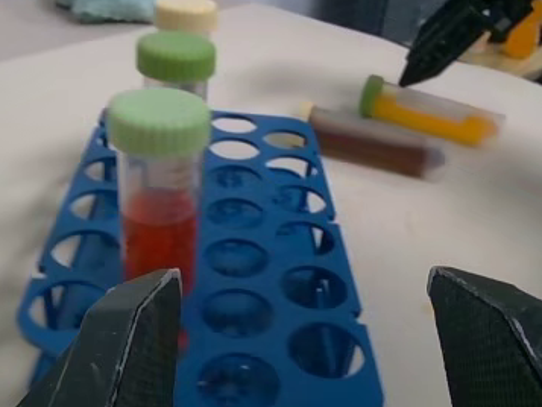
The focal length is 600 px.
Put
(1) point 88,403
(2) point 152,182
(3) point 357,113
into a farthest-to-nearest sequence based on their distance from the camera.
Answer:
(3) point 357,113
(2) point 152,182
(1) point 88,403

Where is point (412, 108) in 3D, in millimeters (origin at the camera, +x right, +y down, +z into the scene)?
(118, -79, 508)

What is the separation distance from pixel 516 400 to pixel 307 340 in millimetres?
161

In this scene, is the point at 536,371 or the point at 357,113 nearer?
the point at 536,371

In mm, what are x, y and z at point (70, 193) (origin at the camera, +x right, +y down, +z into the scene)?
(-96, -5, 282)

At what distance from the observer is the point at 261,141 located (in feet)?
1.152

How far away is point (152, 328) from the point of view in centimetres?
8.2

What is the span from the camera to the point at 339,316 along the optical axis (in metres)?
0.229

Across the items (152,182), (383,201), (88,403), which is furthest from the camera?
(383,201)

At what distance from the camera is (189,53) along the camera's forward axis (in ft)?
0.823

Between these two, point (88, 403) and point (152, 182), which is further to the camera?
point (152, 182)

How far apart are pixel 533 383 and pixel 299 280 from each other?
0.624 ft

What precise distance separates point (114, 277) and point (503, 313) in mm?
183

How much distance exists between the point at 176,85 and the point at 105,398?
20.4 centimetres

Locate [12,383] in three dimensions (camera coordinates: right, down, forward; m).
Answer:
(-0.105, 0.073, 0.235)

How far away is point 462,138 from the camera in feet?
1.646

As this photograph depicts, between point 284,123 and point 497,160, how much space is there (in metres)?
0.198

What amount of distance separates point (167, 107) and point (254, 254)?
88 millimetres

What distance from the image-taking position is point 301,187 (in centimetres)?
31.6

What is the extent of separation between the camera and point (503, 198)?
42.5 cm

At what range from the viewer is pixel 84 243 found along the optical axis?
0.948 ft

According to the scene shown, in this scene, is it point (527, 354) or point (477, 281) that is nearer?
point (527, 354)

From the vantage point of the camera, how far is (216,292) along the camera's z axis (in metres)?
0.234
